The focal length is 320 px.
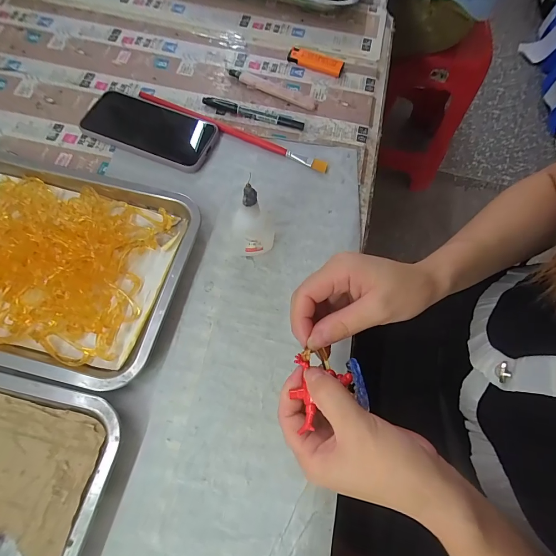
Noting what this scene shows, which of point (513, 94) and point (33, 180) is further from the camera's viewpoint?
point (513, 94)

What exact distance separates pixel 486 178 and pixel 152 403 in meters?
1.63

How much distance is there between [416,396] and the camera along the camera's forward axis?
0.33 metres

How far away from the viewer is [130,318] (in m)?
0.32

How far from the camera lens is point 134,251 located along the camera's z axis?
13.76 inches

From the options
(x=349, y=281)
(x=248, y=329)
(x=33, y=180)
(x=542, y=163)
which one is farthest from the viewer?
(x=542, y=163)

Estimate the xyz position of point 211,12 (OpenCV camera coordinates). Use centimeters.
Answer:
(-10.8, -42.9, 52.4)

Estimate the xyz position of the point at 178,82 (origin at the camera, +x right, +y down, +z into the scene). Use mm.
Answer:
(-141, -279, 462)

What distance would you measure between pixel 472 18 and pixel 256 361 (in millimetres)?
1080

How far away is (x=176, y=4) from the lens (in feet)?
1.72

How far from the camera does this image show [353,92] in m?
0.46

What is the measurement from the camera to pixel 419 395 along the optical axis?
0.33m

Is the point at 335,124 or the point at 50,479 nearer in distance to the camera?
the point at 50,479

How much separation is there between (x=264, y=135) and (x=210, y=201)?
0.13 m

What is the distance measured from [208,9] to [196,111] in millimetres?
230

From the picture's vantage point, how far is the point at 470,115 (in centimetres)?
162.6

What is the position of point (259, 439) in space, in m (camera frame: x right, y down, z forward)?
(-0.016, 0.142, 0.285)

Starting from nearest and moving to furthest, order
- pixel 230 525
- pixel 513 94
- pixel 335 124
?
1. pixel 230 525
2. pixel 335 124
3. pixel 513 94

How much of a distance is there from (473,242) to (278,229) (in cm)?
19.0

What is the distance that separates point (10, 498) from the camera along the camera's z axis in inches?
10.28

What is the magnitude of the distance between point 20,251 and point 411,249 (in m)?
1.35

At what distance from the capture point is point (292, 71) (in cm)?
47.8

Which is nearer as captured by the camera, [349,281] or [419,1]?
[349,281]
